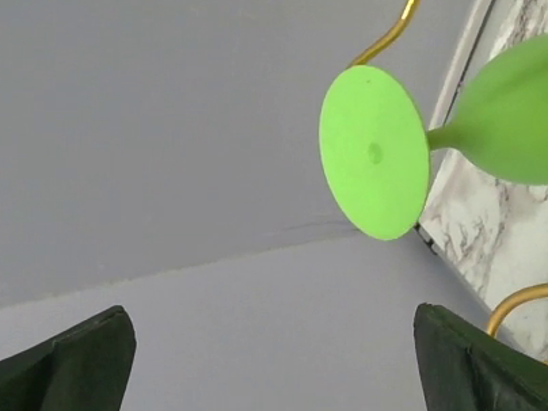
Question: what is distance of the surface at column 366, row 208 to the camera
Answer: 24.2cm

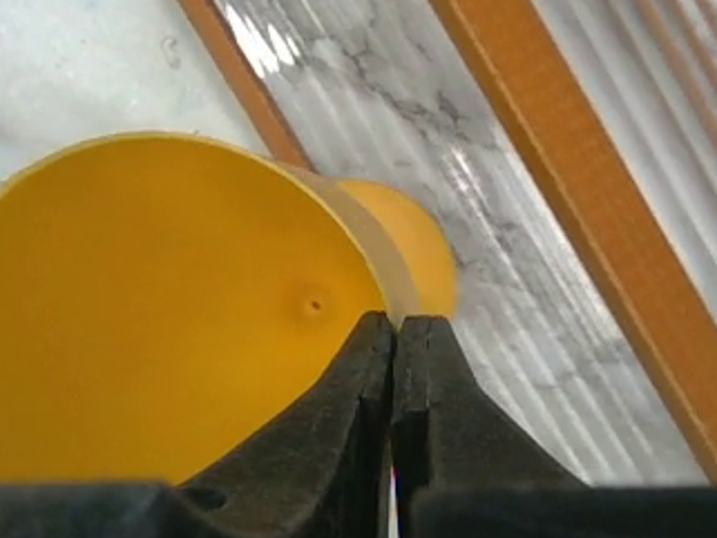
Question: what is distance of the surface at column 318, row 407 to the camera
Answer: 10.3cm

